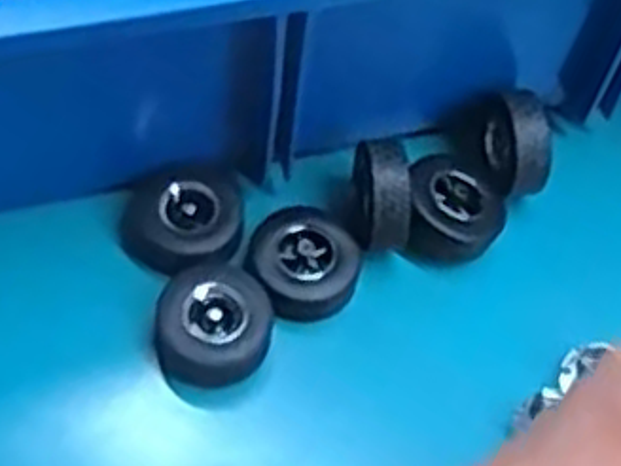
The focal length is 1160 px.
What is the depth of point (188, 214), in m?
0.392
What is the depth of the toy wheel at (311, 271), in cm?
39.0
